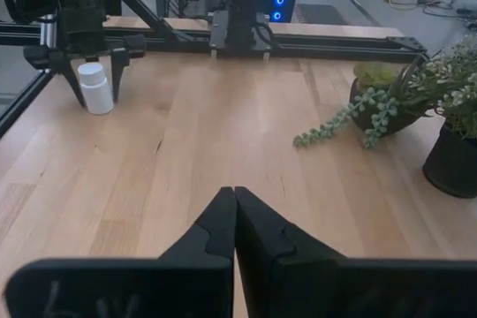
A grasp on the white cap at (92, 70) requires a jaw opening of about 3.5cm.
